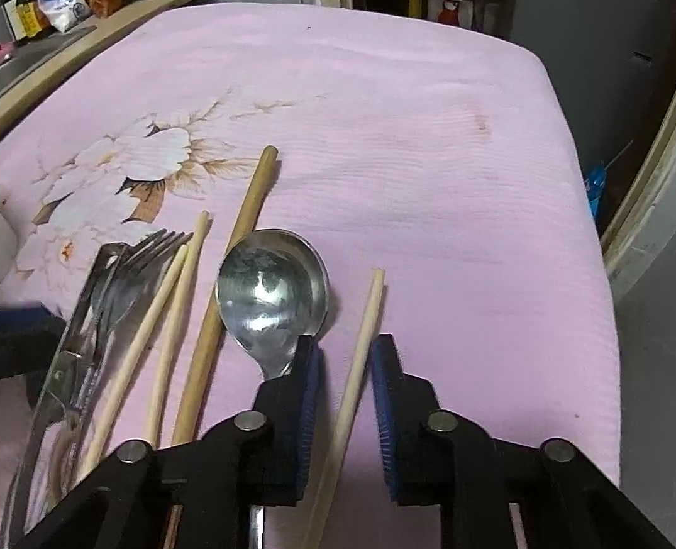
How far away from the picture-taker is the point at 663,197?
0.597 metres

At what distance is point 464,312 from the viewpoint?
0.139 meters

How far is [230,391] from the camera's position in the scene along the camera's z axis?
129 millimetres

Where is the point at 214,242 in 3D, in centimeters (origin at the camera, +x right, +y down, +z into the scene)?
(-5.6, -1.4, 17.0)

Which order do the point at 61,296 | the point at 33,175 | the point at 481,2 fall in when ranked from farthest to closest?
the point at 481,2 > the point at 33,175 > the point at 61,296

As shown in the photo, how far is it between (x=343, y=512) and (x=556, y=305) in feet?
0.355

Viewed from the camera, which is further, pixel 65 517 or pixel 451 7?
pixel 451 7

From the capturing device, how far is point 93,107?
262 mm

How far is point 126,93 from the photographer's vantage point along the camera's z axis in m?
0.266

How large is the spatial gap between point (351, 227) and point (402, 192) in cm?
3.3

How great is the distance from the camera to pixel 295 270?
12.7cm

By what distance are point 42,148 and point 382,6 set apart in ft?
4.259

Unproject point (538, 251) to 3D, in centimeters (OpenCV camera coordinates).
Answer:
(8.6, -0.9, 15.1)

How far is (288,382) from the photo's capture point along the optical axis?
0.099 metres

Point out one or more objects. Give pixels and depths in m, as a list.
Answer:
- single pale chopstick [365,331]: 0.133 m
- large spoon [273,287]: 0.126 m

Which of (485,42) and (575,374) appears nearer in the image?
(575,374)

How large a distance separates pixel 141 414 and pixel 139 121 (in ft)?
0.679

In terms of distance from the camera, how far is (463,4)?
1245 millimetres
